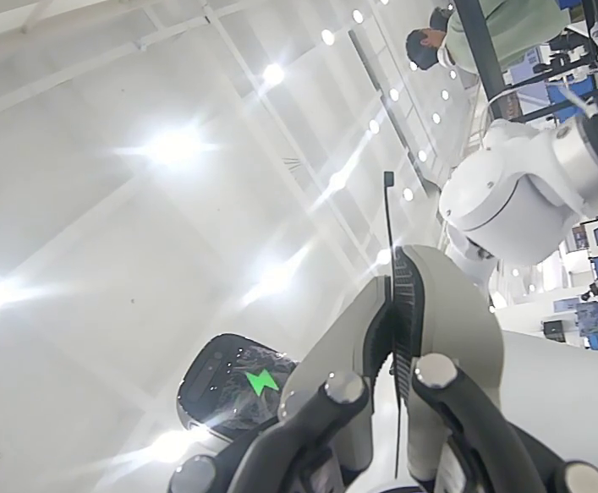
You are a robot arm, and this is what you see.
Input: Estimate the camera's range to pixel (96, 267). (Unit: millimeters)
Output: 3187 millimeters
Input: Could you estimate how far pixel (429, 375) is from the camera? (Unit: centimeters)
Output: 8.1 centimeters
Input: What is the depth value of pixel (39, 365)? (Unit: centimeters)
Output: 286.4 centimeters
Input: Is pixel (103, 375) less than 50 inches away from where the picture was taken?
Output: nope
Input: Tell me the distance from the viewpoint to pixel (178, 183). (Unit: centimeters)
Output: 369.0 centimeters
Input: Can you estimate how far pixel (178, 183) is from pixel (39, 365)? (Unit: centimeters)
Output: 169.5 centimeters
